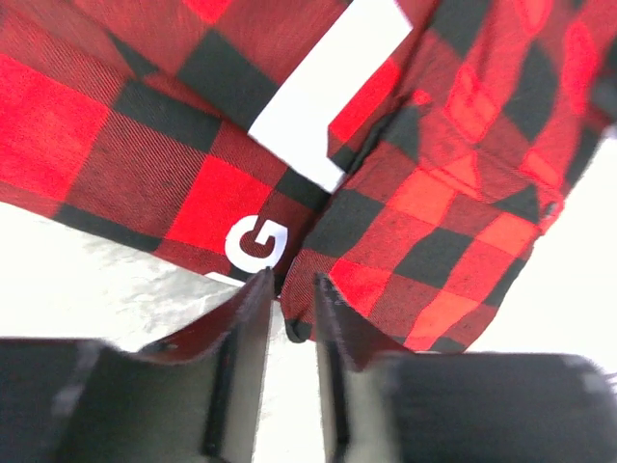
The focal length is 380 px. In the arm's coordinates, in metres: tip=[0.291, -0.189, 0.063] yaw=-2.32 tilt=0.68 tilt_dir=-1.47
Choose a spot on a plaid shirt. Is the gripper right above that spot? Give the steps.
Plaid shirt: pixel (147, 120)
Where the gripper would land: (255, 240)
Offset right in the picture ≈ -0.042 m
Offset up in the picture ≈ 0.058 m
Picture right, in the arm's axes = (cos(yaw), sin(yaw)) = (cos(-2.32), sin(-2.32)) = (-0.681, -0.732)
Picture up, in the arm's axes = (-sin(yaw), cos(yaw)) = (0.732, -0.681)
Move = offset right * picture right + offset up * picture up = -0.042 * (-0.681, -0.732) + 0.058 * (0.732, -0.681) = (0.071, -0.009) m
Goal = tip + move = (0.291, -0.189) + (0.071, -0.009) = (0.362, -0.198) m
Length of the move = sqrt(0.071^2 + (-0.009)^2) = 0.072 m
Lined up (within 0.02 m)? 0.072 >= 0.02, so no
